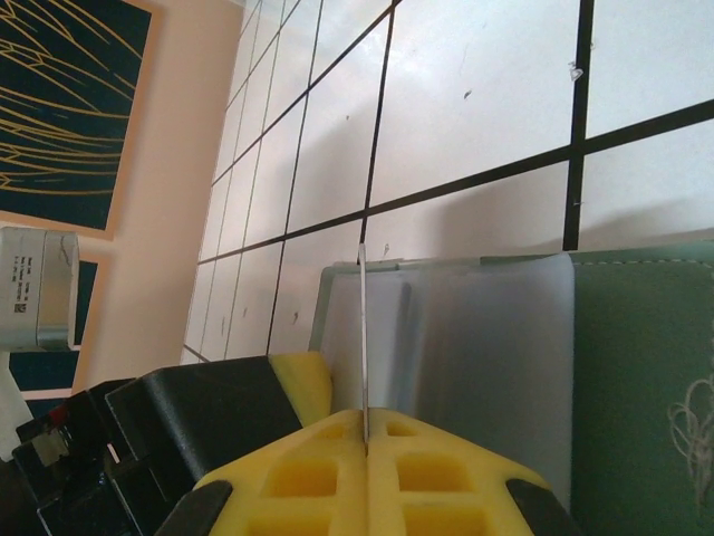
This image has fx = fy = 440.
foreground pick, pixel (124, 433) vs pixel (591, 247): Pixel (591, 247).
pixel (105, 35) compared to pixel (703, 398), nearer: Pixel (703, 398).
pixel (703, 398) ↔ pixel (105, 35) distance: 71.3 centimetres.
depth to pixel (225, 47): 63.6 centimetres.
